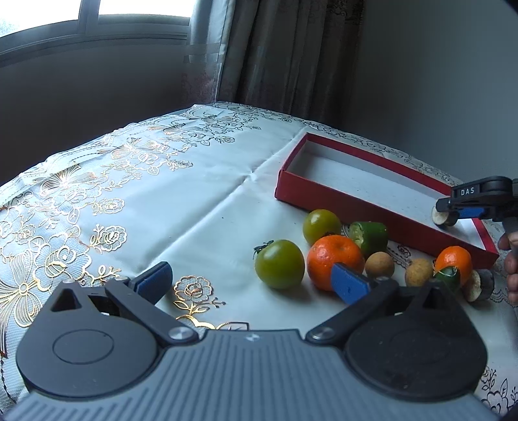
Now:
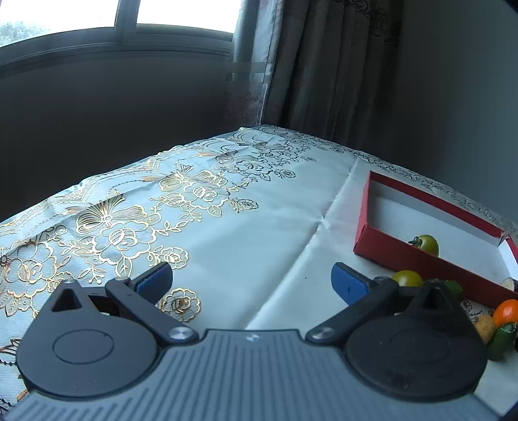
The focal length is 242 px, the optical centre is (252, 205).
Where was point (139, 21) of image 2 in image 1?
[101, 12]
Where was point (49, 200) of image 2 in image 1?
[19, 176]
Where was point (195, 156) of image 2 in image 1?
[145, 130]
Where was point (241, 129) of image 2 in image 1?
[195, 105]
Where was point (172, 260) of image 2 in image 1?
[111, 207]
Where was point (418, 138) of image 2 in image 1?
[380, 111]
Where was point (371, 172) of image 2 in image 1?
[309, 134]
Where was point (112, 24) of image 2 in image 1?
[76, 17]
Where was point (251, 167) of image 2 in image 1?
[194, 135]
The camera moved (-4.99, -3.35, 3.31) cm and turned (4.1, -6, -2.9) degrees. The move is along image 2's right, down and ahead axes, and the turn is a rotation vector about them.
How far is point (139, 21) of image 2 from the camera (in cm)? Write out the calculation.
Match in image 1: (101, 12)
Lens distortion: too large to triangulate
Depth by eye ≈ 51.8 cm
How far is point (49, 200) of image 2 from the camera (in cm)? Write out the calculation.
Match in image 1: (19, 176)
Lens distortion: too large to triangulate
Depth by eye ≈ 22.1 cm
